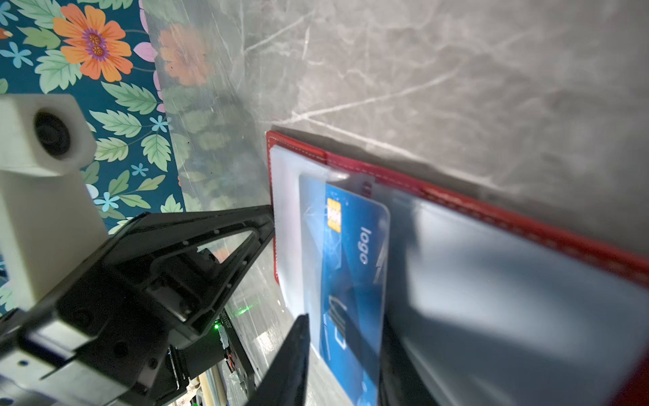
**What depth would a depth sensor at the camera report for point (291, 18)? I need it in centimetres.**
9.8

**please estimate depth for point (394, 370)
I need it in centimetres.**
6.3

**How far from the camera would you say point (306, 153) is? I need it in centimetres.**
10.5

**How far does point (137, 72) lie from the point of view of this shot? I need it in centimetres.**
43.6

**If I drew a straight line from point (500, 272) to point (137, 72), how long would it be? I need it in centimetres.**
62.1

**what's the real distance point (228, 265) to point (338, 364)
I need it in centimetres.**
8.9

